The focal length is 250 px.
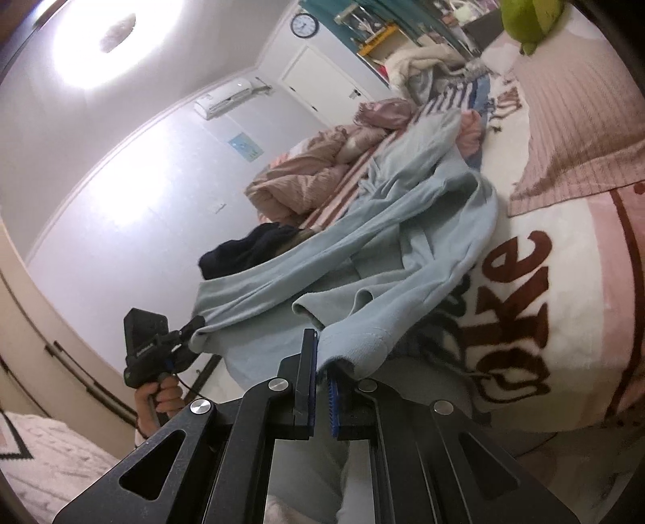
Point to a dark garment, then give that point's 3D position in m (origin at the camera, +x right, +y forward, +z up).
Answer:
[250,248], at (-0.158, 0.566, 0.062)

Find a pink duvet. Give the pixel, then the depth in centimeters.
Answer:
(315,169), 109.4 centimeters

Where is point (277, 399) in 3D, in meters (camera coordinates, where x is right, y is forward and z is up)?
(-0.014, 0.077, -0.043)

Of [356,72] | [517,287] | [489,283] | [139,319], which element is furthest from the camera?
[356,72]

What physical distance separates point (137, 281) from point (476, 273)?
2.69 metres

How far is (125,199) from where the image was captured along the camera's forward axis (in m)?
2.01

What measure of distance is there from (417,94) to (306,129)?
2.21 meters

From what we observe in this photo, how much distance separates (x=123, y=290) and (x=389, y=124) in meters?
2.64

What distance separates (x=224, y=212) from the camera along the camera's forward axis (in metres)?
2.56

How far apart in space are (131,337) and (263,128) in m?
3.40

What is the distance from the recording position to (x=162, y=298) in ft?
7.05

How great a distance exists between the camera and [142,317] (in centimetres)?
32.2

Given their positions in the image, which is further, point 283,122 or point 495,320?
point 283,122

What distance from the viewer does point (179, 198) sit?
232.6 centimetres

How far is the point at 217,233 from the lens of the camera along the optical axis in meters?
2.50

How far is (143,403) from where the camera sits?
261 mm

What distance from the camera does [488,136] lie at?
1.143ft

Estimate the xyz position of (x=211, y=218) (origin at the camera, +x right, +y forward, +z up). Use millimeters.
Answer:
(-1165, 2488, 619)

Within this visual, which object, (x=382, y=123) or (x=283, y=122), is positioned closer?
(x=382, y=123)
